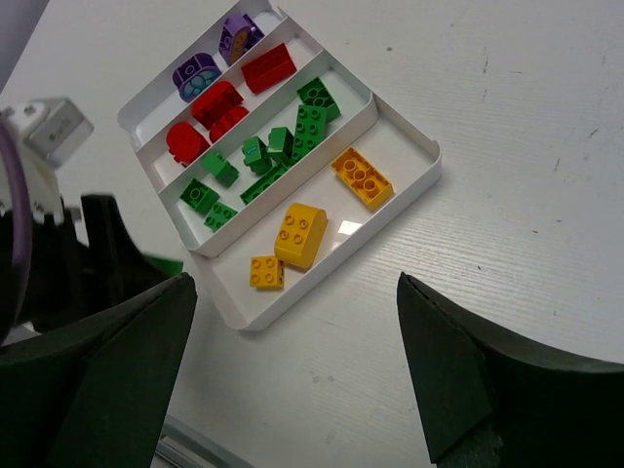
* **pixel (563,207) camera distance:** 34.5 centimetres.
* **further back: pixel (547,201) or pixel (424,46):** Pixel (424,46).
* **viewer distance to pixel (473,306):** 34.7 centimetres.
